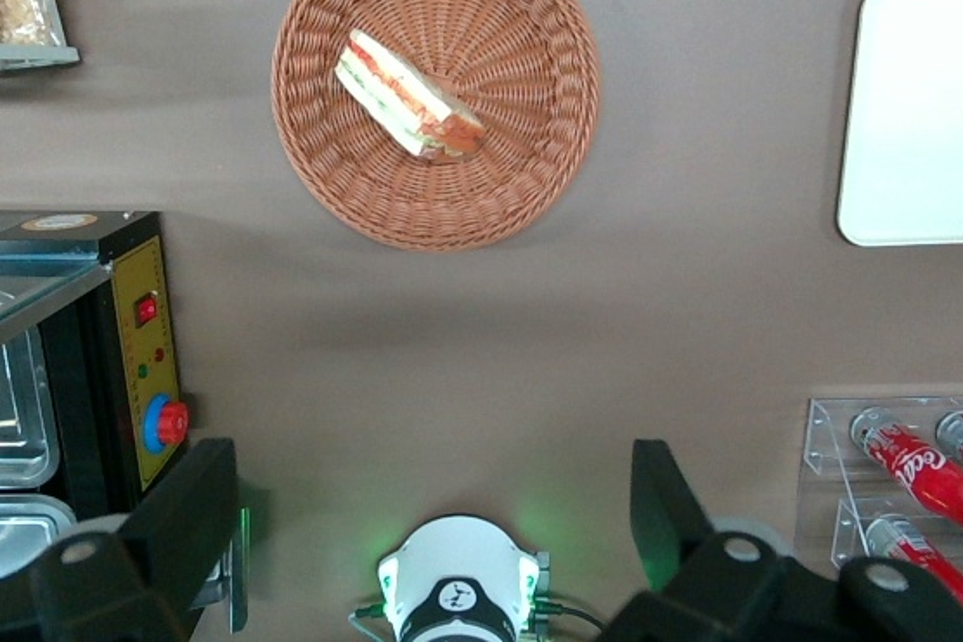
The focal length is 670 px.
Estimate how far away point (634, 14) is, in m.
0.64
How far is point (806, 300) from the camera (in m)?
0.72
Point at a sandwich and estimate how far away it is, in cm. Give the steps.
Pixel: (407, 92)
Edge pixels: (383, 128), (423, 78)
Apparent span = sqrt((423 - 383)**2 + (128 - 78)**2) = 64 px
True span ~ 5.3 cm
Depth = focal length * true span / apparent span = 670 * 5.3 / 64 = 55.5 cm
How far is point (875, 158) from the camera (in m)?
0.68
